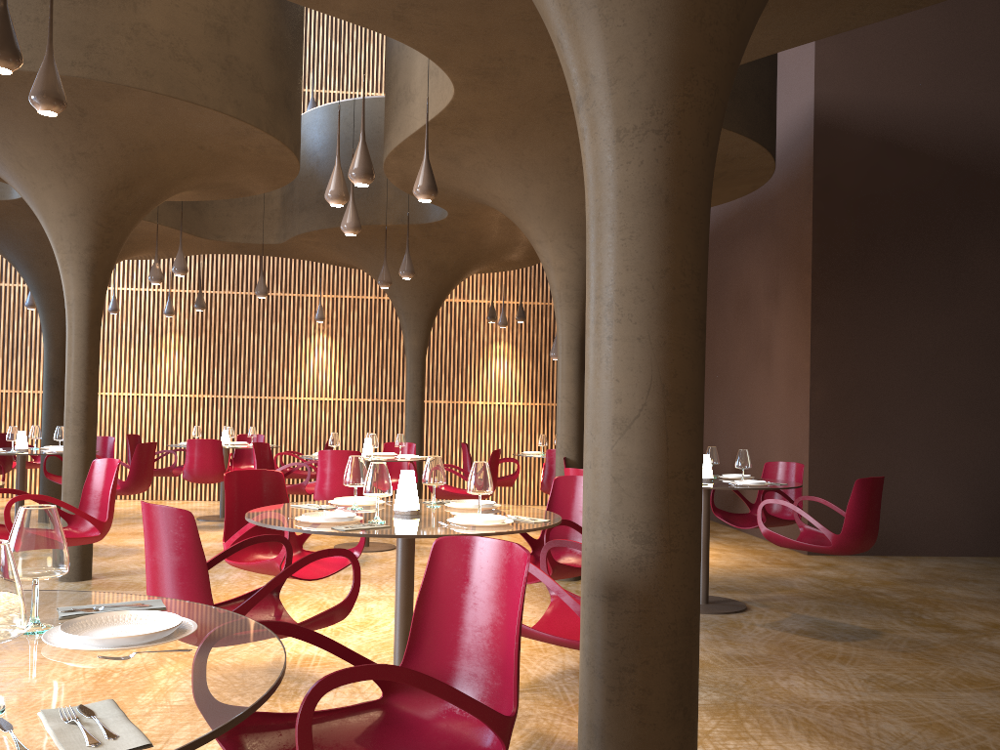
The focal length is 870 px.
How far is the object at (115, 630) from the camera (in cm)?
201.2
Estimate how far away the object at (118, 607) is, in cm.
227.8
